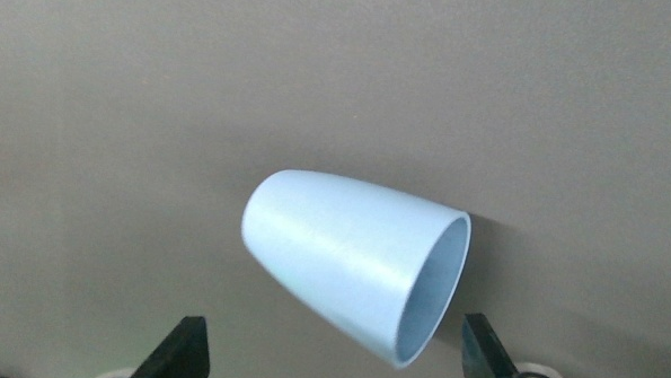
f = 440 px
<question>How far sideways must you move the gripper to be aligned with the cup?</question>
<answer>From here, 1.4 cm to the right.</answer>
<question>Should the arm shift up or down, in the image from its camera, to be aimed at the cup?</question>
<answer>Up.</answer>
<question>Along the approach vector, what's the offset from the TCP to the cup?</question>
<answer>Roughly 2.2 cm.</answer>
